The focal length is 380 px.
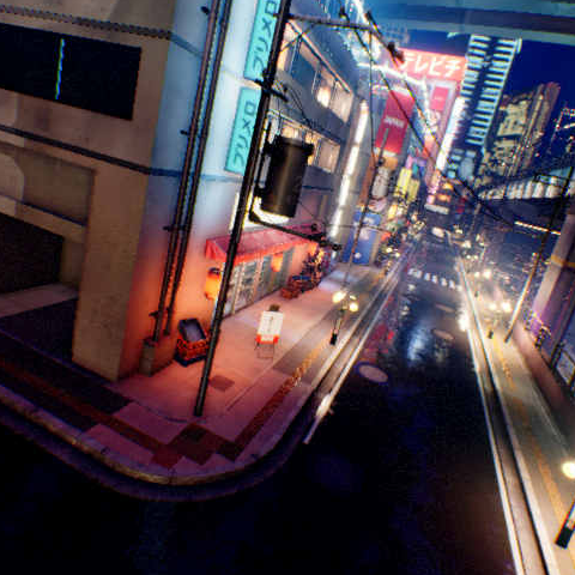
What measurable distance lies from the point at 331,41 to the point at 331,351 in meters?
13.4

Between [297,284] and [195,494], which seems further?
[297,284]

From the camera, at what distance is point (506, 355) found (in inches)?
778

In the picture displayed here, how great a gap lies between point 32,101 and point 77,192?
8.25 ft

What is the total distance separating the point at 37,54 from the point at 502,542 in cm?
1704

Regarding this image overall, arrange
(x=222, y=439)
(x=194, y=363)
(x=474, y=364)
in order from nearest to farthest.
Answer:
(x=222, y=439), (x=194, y=363), (x=474, y=364)

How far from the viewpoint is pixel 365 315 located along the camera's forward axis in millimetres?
21046

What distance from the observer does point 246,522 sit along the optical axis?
8066 mm

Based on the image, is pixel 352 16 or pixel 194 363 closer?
pixel 194 363

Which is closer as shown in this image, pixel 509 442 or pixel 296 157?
pixel 296 157

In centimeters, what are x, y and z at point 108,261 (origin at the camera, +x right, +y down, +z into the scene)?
(-460, -71, 1006)

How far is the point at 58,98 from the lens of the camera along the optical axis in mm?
9813

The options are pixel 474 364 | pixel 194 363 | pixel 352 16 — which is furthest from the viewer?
pixel 352 16

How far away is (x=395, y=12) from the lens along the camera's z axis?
1420 inches

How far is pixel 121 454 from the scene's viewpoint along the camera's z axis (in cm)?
865

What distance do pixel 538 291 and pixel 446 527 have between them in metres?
22.2

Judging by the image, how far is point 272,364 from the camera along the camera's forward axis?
1353 centimetres

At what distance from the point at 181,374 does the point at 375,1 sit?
38319 millimetres

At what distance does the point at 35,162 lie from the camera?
36.3ft

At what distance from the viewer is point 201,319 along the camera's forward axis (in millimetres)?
13915

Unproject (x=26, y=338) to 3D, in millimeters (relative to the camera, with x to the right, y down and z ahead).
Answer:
(-7618, 1433, 11743)

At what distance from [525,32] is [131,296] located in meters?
41.0

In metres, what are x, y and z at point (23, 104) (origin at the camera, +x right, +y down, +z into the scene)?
(-7.03, -4.90, 10.09)
